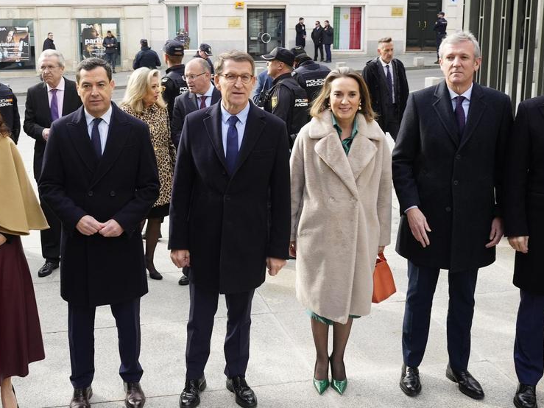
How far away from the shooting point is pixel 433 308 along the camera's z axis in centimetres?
559

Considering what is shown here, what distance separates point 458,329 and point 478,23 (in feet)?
14.3

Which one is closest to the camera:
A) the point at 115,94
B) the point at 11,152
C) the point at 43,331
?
the point at 11,152

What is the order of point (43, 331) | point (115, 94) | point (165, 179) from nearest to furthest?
point (43, 331), point (165, 179), point (115, 94)

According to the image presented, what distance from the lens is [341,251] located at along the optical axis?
396 centimetres

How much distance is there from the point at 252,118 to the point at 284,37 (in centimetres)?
2632

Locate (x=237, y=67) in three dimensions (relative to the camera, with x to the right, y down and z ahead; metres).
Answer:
(-0.20, -0.79, 3.80)

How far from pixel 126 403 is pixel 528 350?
242 cm

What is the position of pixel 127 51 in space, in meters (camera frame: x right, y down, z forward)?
(-6.19, -6.57, 27.92)

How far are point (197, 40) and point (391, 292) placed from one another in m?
25.8

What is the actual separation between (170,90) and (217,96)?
1.10m

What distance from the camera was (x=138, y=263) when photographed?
3959mm

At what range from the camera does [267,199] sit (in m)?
3.94

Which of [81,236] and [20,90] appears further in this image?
[20,90]

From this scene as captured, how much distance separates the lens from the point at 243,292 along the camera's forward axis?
3.98 m

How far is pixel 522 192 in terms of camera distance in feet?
13.2

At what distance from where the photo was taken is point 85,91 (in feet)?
12.3

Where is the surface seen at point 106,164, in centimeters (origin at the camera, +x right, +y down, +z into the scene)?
(-96, -23, 376)

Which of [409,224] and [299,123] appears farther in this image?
[299,123]

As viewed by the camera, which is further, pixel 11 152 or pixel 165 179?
pixel 165 179

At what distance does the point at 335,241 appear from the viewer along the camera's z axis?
13.0 ft

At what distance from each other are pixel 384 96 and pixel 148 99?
3.93 metres

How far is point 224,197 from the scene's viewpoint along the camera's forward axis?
381 cm
